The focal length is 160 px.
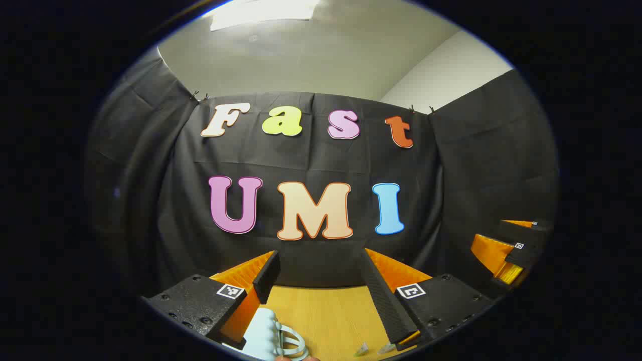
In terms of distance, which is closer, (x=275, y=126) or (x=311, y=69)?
(x=275, y=126)

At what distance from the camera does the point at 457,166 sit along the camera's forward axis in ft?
2.174

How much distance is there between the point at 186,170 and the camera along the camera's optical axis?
0.616 meters

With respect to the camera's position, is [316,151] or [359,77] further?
[359,77]

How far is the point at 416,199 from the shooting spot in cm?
70.4

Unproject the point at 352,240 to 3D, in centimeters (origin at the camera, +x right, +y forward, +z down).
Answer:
(14.0, 65.7, 28.1)

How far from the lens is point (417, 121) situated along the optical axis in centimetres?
83.7

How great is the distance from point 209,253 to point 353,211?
0.760 m

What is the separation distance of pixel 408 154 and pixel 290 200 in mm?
669

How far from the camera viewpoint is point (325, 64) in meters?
1.362

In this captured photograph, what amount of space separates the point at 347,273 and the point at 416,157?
0.767 metres

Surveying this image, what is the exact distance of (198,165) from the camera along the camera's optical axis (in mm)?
638

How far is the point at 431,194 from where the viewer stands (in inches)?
27.99

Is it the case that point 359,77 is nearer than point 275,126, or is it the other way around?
point 275,126

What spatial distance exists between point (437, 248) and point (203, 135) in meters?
1.425

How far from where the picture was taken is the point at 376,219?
26.96 inches

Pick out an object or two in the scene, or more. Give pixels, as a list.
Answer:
- loop handle [289, 330]

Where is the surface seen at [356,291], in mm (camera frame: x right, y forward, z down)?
(168, 592, 579)
